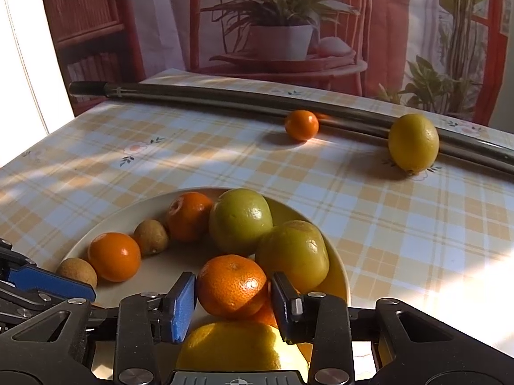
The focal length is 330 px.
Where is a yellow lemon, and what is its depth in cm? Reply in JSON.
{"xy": [232, 345], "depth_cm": 12.0}
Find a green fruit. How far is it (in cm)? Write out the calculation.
Pixel: (293, 254)
Opposite edges: (261, 238), (329, 268)
Size in the image = sqrt((329 - 261)**2 + (268 - 238)**2) = 74 px
Actual size ~ 4.6 cm
Depth = focal length * actual size / size in the image = 330 * 4.6 / 74 = 20.5 cm
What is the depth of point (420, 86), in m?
0.753
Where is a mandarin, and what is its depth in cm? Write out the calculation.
Pixel: (232, 285)
Opposite edges: (232, 254), (232, 319)
Size in the image = 319 - 254 = 65 px
Actual size ~ 2.9 cm
Depth = focal length * actual size / size in the image = 330 * 2.9 / 65 = 14.7 cm
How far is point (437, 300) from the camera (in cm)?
19.4
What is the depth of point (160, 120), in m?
0.450
